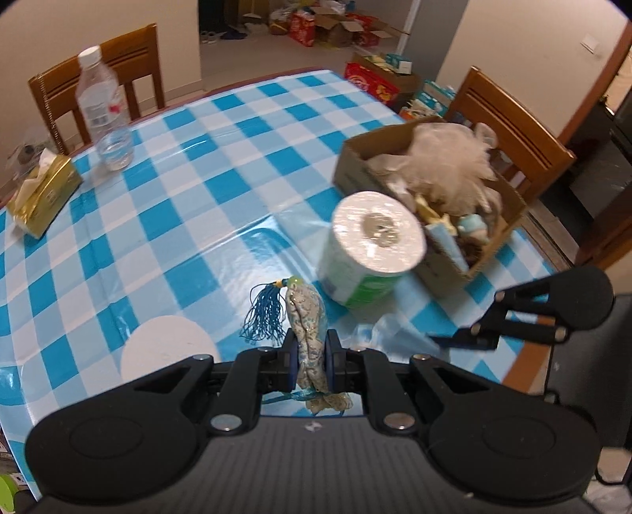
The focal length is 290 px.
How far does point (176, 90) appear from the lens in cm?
170.9

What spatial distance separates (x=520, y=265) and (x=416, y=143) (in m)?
0.290

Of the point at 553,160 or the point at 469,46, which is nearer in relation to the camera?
the point at 553,160

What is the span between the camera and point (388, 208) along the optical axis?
1.018 ft

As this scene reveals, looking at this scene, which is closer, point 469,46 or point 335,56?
point 469,46

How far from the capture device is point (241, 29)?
2.635 m

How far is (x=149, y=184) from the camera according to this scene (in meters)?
0.401

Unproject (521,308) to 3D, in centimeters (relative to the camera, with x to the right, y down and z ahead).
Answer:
(12.9, 2.6, 14.8)

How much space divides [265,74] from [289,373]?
2.551m

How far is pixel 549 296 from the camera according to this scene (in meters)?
0.134

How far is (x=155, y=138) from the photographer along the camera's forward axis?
0.453 m

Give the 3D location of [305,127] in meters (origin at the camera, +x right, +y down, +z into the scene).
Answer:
(-0.014, -0.260, 0.515)

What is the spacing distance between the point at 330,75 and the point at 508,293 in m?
0.710

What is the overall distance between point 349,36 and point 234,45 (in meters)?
1.269

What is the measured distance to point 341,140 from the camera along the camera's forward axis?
51.1cm

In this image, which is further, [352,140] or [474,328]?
[352,140]

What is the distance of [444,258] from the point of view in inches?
13.05

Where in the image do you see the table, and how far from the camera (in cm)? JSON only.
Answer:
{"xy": [221, 165], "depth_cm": 43.8}
